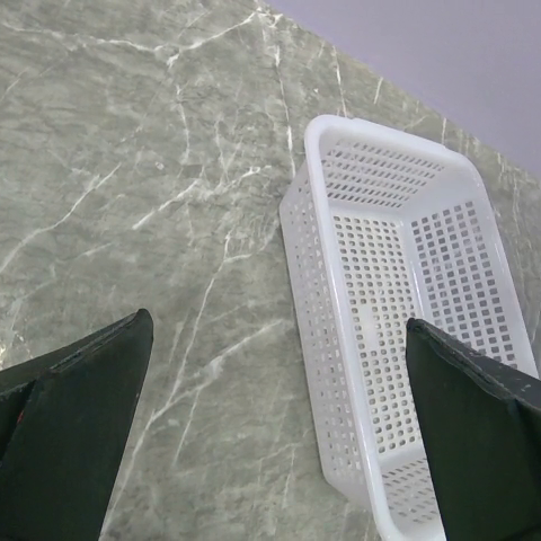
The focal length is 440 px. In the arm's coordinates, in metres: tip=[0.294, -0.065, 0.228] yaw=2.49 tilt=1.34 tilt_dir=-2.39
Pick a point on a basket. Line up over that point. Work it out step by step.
Basket: at (392, 241)
Where the gripper would land: (105, 393)
Gap right in the image ≈ 0.300 m
Gap up in the image ≈ 0.211 m
Image right, in the arm's axes = (cos(yaw), sin(yaw)) = (cos(2.49), sin(2.49)) = (-0.795, 0.606)
Image up, in the arm's axes = (-sin(yaw), cos(yaw)) = (-0.606, -0.795)
Move = gap right × image right + gap up × image up = 0.300 × (-0.795, 0.606) + 0.211 × (-0.606, -0.795) = (-0.366, 0.014) m
New position = tip + move = (0.294, -0.065) + (-0.366, 0.014) = (-0.072, -0.051) m
Distance to move = √((-0.366)² + 0.014²) = 0.366 m
Lined up already (within 0.02 m)? 0.366 ≥ 0.02, so no
